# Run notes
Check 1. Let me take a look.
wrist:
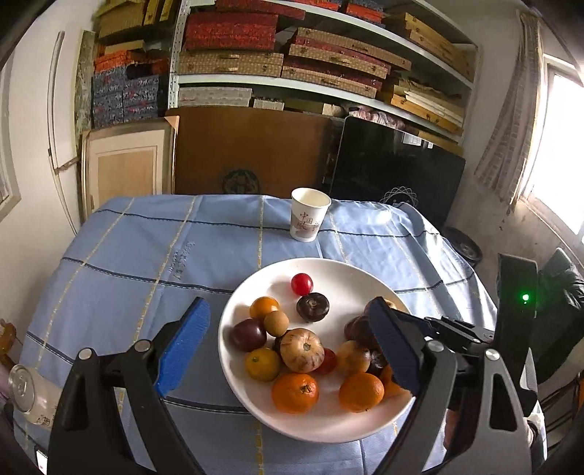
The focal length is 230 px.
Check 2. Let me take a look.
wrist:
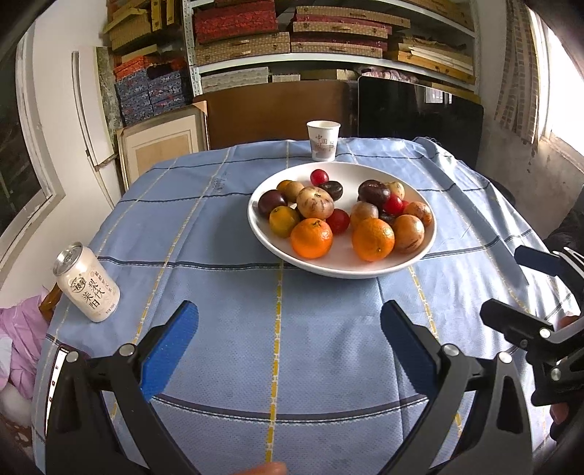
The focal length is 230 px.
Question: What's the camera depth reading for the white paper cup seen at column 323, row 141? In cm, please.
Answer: 43.5 centimetres

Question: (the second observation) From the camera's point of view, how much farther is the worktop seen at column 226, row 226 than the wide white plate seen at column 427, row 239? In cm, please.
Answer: 8.7 centimetres

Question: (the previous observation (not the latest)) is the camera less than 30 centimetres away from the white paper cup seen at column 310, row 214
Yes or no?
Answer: No

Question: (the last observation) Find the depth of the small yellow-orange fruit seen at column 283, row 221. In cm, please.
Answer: 26.0 centimetres

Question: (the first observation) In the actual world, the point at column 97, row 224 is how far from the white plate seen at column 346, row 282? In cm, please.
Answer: 50.1 centimetres

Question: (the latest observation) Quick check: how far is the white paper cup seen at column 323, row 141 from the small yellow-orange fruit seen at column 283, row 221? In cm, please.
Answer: 26.8 centimetres

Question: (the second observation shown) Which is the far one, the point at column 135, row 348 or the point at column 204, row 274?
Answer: The point at column 204, row 274

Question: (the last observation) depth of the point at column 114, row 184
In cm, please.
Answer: 114.3 centimetres

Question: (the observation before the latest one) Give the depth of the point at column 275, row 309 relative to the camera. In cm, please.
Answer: 24.9 centimetres

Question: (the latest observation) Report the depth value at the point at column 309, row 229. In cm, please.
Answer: 23.4 centimetres

